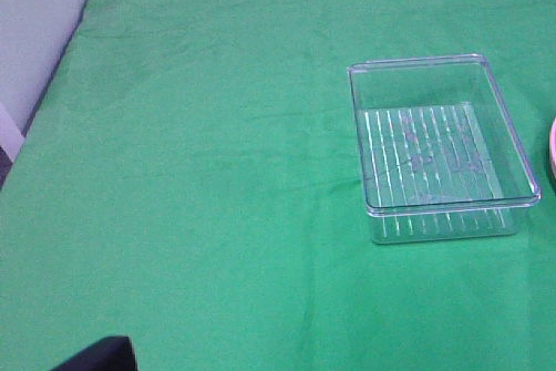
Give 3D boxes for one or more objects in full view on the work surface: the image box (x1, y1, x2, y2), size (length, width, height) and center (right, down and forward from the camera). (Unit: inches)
clear plastic container: [348, 54, 540, 244]; [7.5, 5.2, 1.9]; [5.4, -1.4, 18.7] in

